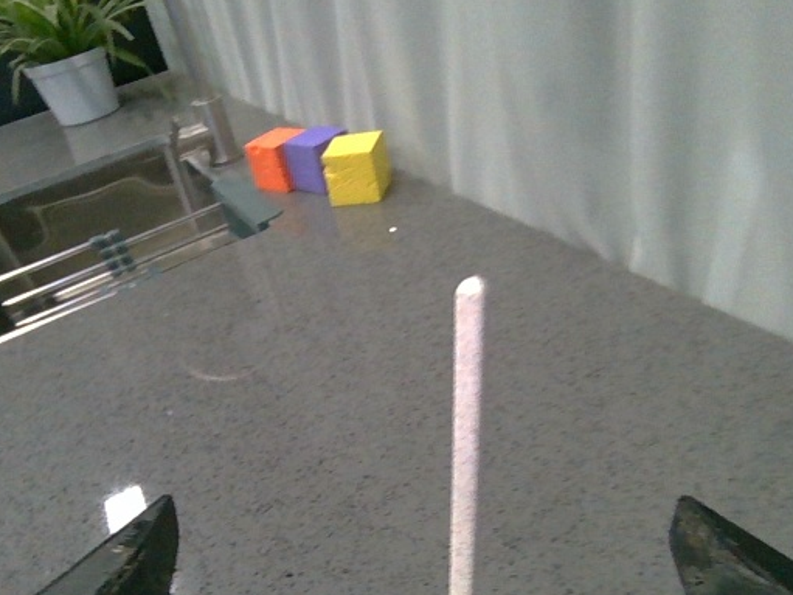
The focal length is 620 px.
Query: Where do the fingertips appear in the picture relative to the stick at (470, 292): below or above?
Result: below
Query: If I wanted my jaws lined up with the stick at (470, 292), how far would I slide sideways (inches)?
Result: right 0.6
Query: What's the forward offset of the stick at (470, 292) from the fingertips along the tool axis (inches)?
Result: 2.0
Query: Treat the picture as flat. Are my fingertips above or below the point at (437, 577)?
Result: above
